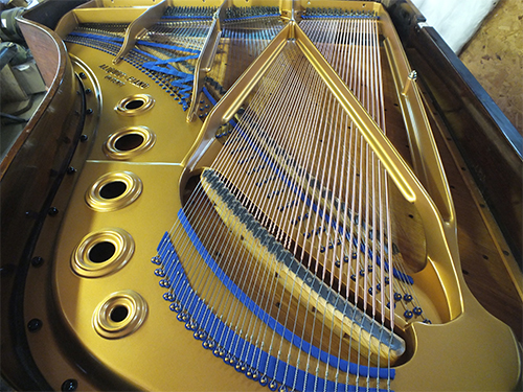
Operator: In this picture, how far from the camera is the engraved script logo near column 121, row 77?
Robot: 132.0cm
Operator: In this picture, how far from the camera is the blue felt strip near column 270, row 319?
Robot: 74.8cm
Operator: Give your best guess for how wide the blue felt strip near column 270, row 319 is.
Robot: 1.6cm
